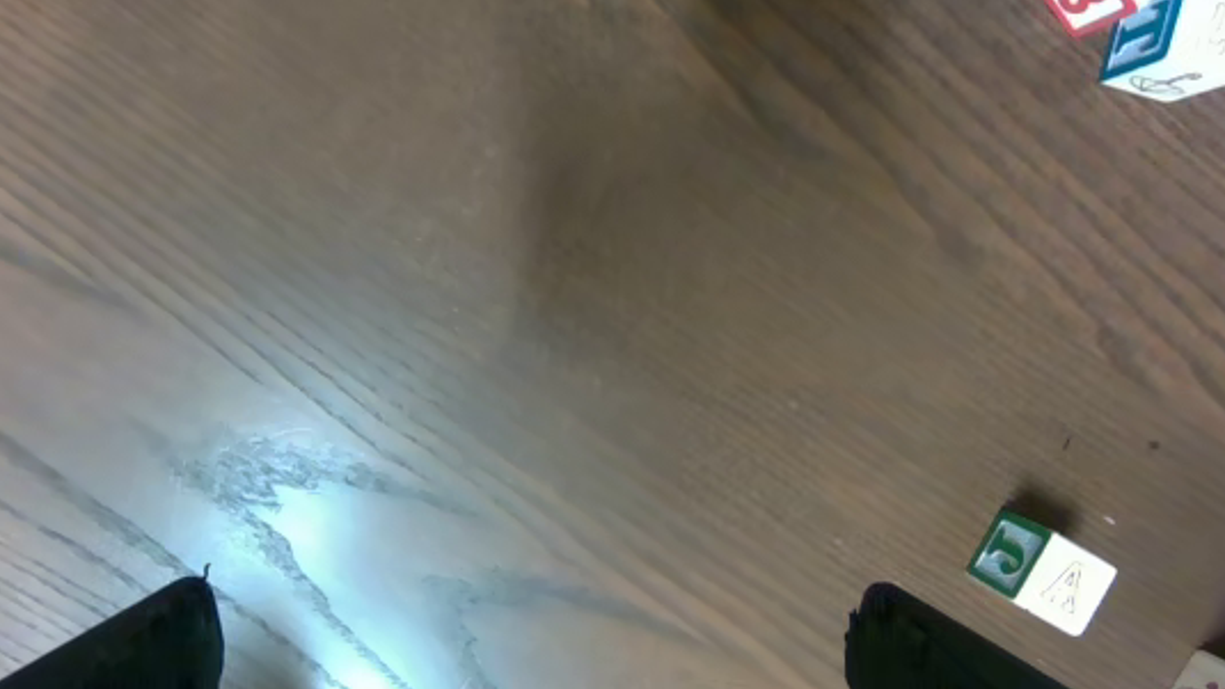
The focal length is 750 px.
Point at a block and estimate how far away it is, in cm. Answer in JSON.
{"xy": [1052, 577], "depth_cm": 26.9}
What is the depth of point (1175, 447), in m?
0.302
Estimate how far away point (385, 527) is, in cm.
27.8
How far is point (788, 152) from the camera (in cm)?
28.0
